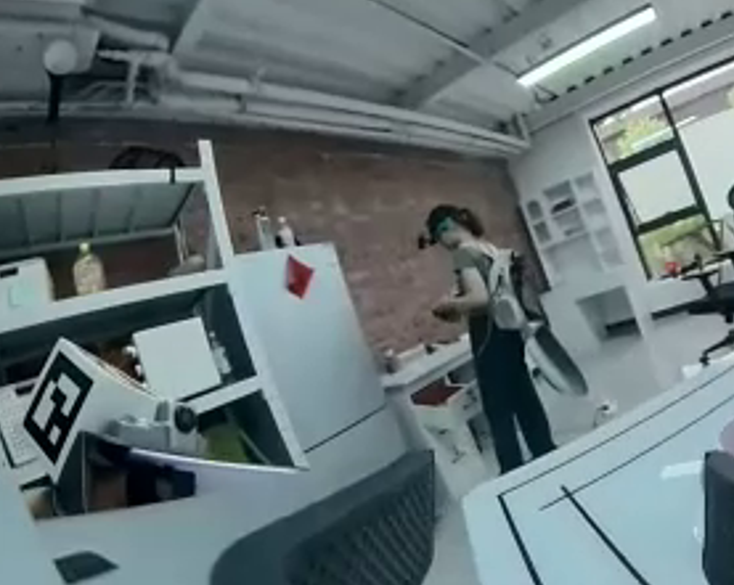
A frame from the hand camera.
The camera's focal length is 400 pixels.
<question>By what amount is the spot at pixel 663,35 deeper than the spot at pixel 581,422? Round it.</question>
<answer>Roughly 0.4 metres</answer>
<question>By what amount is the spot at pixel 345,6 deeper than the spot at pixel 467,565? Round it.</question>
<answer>Roughly 0.7 metres</answer>
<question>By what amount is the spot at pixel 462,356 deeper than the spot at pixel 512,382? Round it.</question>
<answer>Roughly 0.6 metres</answer>
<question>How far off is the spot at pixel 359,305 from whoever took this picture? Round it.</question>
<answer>Roughly 2.9 metres</answer>
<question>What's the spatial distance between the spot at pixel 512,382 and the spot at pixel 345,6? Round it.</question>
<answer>Roughly 2.4 metres</answer>
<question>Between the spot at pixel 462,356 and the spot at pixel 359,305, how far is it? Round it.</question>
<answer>Roughly 0.8 metres</answer>
